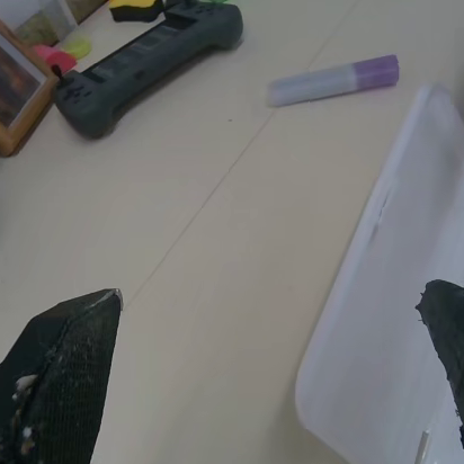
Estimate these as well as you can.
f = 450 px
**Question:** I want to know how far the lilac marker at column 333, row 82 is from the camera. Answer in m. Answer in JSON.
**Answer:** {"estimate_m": 0.379}

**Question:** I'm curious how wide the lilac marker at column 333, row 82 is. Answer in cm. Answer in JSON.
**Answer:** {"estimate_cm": 2.6}

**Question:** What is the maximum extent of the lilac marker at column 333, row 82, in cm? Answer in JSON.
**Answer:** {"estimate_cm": 11.1}

